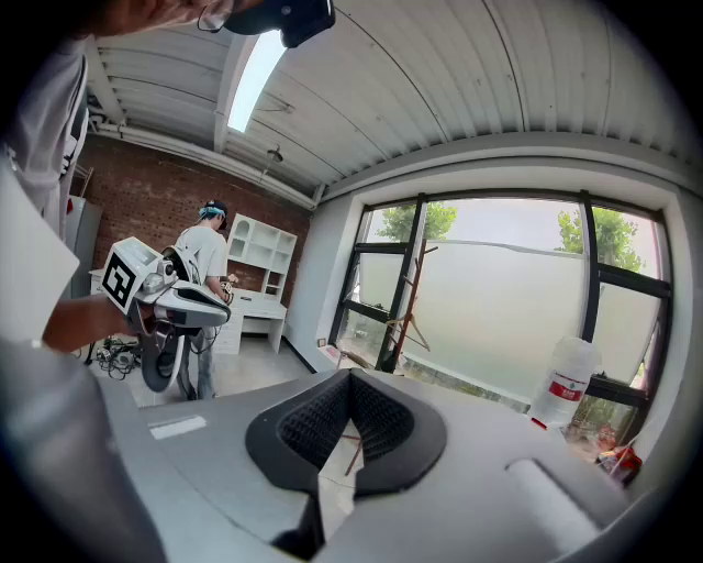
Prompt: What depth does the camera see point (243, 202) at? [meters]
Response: 2.227 m

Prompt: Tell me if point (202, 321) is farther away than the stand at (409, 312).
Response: nope

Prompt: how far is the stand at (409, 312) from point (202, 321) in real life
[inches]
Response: 39.5 in

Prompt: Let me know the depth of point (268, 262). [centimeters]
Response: 247.9 cm

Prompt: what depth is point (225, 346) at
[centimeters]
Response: 186.7 cm

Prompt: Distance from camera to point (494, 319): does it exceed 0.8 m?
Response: yep

